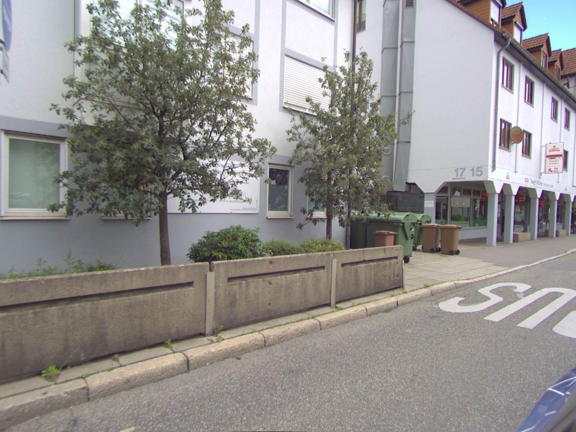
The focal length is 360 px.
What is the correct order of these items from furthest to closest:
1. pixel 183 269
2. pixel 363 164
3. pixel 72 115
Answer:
pixel 363 164 > pixel 183 269 > pixel 72 115

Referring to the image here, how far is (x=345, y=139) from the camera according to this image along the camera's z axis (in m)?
9.16

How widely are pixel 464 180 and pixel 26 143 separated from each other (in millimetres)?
20686

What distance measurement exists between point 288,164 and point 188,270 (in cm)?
396

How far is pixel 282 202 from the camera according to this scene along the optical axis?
31.9ft

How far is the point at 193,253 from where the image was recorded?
246 inches

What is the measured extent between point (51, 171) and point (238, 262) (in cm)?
372

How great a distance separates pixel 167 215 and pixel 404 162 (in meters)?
15.4

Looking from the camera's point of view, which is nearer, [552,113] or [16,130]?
[16,130]

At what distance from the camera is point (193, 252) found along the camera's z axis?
20.4ft

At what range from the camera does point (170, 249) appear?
6.18 m

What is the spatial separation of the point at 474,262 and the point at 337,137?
232 inches

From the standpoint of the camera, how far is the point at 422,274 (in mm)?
8163

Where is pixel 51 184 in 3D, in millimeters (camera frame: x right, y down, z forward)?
(-4182, -533, 6147)

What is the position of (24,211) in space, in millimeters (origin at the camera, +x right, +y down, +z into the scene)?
(-4396, -79, 5776)

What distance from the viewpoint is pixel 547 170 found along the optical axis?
70.1 feet

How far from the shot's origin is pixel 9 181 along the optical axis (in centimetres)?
582

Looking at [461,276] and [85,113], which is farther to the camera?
[461,276]

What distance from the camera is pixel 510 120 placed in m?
17.8

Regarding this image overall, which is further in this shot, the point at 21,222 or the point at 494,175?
the point at 494,175

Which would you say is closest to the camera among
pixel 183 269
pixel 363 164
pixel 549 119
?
pixel 183 269

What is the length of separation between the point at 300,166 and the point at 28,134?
6.30m

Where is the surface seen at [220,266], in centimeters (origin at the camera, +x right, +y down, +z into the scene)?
(-120, 86, 630)
